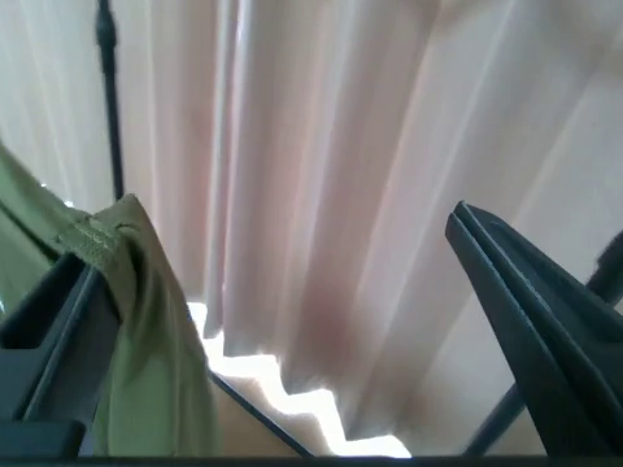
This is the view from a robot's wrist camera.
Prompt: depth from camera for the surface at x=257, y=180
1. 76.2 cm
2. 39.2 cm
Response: 1

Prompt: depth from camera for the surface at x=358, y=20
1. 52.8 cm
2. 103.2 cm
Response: 1

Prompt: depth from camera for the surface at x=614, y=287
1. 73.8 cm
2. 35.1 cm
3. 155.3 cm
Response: 2

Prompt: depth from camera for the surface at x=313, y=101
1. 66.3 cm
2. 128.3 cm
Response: 1

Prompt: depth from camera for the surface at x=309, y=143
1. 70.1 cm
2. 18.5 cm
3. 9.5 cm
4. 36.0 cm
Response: 1

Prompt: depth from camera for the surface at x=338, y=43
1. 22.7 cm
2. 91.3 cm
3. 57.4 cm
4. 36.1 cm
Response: 3

